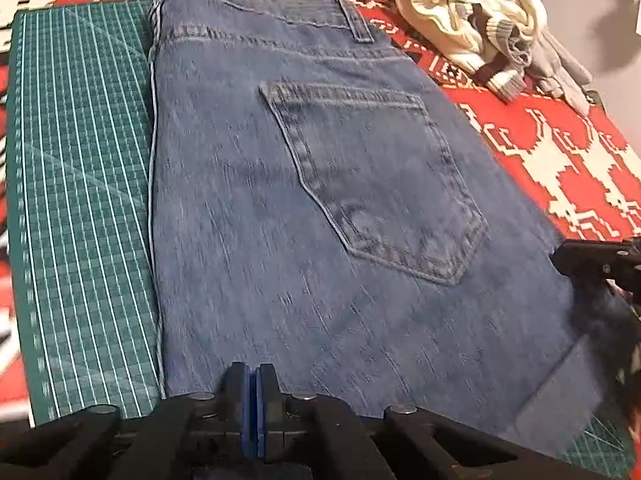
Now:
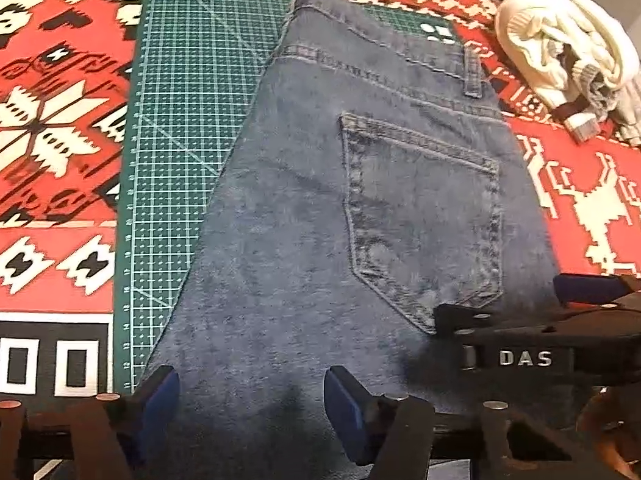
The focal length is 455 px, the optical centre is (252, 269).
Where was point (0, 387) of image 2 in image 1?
out of view
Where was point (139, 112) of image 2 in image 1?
[22, 141]
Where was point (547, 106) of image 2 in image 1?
[466, 71]
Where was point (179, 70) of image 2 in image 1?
[61, 88]
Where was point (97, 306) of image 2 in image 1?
[7, 393]
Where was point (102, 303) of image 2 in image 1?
[12, 387]
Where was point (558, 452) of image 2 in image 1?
on the gripper
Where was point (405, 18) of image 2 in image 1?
[302, 5]
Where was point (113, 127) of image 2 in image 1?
out of view
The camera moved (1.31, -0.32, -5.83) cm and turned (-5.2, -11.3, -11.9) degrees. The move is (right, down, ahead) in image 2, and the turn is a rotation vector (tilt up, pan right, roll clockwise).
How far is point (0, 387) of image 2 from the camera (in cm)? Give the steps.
In image 1: out of view, so can't triangulate
Estimated depth ≈ 20.6 cm
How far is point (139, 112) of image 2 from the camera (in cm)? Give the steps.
In image 1: (22, 141)
Lens distortion: too large to triangulate
Estimated depth ≈ 28.2 cm
